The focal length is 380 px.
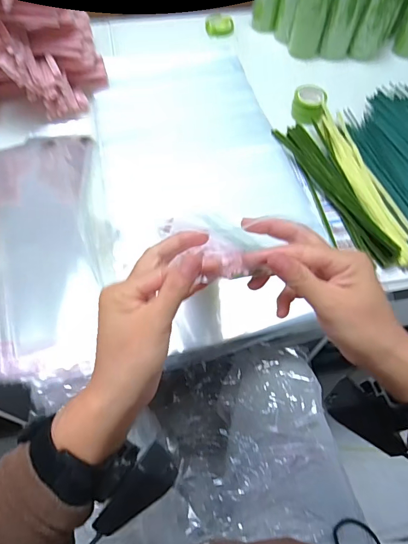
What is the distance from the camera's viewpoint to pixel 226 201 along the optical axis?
62.5 centimetres

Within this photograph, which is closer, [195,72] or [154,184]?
[154,184]

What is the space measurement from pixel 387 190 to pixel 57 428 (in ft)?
1.982

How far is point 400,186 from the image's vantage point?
641mm

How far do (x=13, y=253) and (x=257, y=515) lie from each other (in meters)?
0.472

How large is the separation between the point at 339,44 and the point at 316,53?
49mm

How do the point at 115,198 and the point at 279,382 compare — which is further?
the point at 115,198

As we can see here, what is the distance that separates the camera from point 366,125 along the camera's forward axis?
722 millimetres

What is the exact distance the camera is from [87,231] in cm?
56.2

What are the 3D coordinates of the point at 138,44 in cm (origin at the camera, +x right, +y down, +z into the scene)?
(-14.8, -51.7, 86.5)

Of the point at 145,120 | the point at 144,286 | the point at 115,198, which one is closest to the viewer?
the point at 144,286

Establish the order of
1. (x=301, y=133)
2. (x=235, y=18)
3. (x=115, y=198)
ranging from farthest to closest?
(x=235, y=18)
(x=301, y=133)
(x=115, y=198)

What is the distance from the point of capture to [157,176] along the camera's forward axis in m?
0.658

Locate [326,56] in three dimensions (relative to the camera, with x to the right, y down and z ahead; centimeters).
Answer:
(26.8, -47.3, 83.6)

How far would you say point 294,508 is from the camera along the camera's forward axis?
1.571ft

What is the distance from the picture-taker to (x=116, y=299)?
258 mm

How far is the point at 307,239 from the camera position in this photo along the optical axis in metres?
0.294

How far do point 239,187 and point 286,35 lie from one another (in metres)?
0.448

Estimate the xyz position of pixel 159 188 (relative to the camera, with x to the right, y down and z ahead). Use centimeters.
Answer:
(-7.4, -13.9, 63.5)

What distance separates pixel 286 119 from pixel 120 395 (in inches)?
28.49

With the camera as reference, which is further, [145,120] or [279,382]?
[145,120]

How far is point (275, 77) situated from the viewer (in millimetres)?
842

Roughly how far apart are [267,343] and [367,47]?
2.286 feet
